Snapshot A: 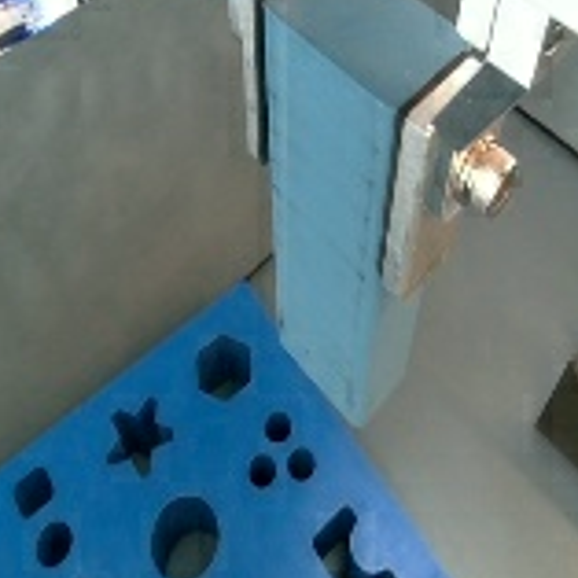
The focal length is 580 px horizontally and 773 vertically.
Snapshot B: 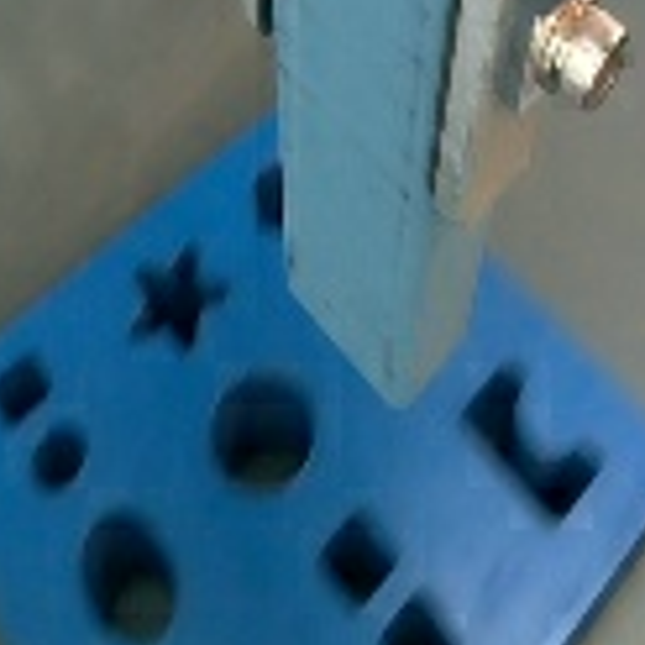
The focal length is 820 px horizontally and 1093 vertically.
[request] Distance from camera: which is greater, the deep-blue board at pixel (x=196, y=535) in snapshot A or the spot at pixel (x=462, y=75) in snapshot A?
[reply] deep-blue board at pixel (x=196, y=535) in snapshot A
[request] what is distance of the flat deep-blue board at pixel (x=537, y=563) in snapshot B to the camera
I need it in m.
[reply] 0.308
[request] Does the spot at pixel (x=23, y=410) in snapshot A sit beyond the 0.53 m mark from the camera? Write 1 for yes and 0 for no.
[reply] 0
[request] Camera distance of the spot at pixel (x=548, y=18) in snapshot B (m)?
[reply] 0.110
